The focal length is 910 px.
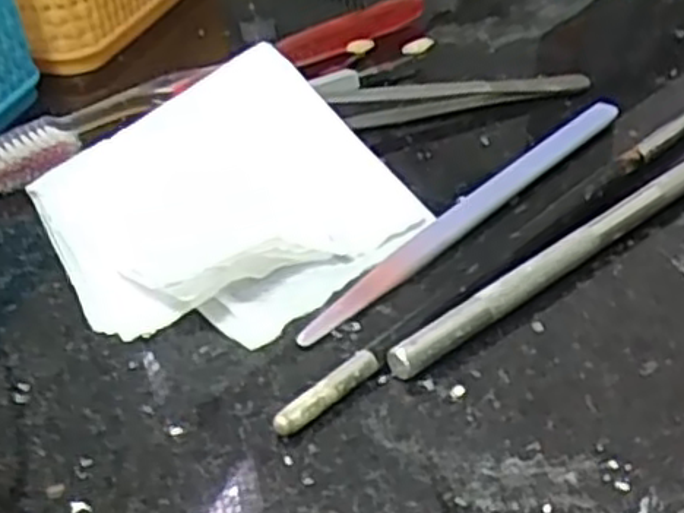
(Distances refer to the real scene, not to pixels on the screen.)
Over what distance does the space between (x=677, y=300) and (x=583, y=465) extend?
0.195 feet

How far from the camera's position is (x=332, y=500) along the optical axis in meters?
0.187

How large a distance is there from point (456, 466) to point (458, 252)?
0.073 m

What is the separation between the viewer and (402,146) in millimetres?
300

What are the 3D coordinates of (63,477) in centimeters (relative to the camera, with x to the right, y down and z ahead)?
(-6.0, 4.8, 19.6)

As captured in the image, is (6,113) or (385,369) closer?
(385,369)

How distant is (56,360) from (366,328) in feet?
0.254

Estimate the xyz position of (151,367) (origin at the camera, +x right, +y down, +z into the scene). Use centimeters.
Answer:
(-4.6, 2.7, 22.1)

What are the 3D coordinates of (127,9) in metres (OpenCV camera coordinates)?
(-0.087, -0.100, 0.369)

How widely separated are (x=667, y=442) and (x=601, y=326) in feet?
0.119

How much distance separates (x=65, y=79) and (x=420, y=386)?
8.52 inches

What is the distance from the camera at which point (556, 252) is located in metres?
0.236

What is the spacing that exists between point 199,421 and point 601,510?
8.8cm

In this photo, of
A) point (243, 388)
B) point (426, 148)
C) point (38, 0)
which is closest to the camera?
point (243, 388)

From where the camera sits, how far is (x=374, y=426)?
202mm

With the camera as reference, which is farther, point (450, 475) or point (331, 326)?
point (331, 326)

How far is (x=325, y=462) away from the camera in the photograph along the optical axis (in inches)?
7.66

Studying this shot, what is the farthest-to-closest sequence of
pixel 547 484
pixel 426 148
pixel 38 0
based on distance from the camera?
pixel 38 0 → pixel 426 148 → pixel 547 484

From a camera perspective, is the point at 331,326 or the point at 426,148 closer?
the point at 331,326

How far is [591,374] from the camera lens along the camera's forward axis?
0.690 ft

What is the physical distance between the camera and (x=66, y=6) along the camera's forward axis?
337 millimetres

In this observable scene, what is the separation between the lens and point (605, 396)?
0.672 ft

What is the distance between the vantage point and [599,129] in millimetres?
293
